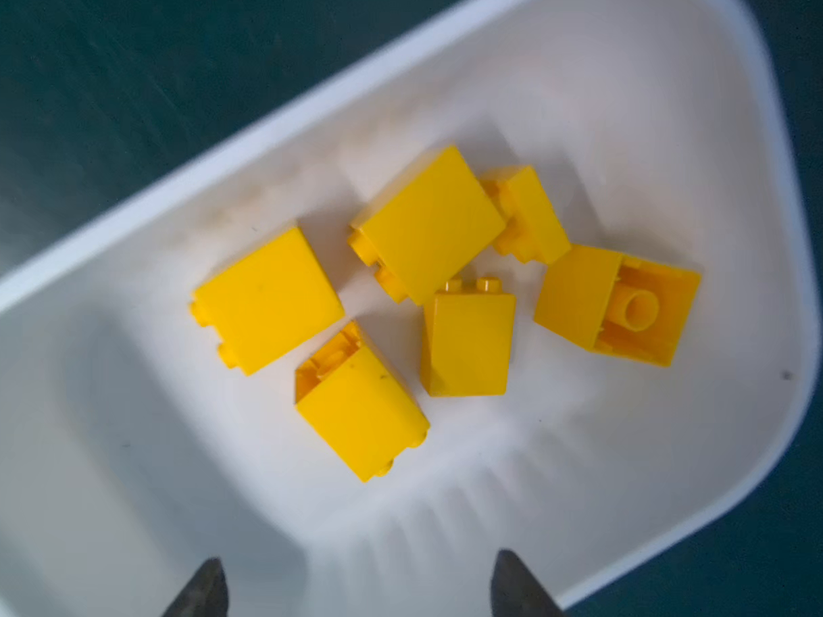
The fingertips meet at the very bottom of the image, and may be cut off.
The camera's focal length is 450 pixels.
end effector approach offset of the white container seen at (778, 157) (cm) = 6.3
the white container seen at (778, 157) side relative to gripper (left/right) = right
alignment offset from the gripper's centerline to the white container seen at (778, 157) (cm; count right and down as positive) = 11.5, -6.9
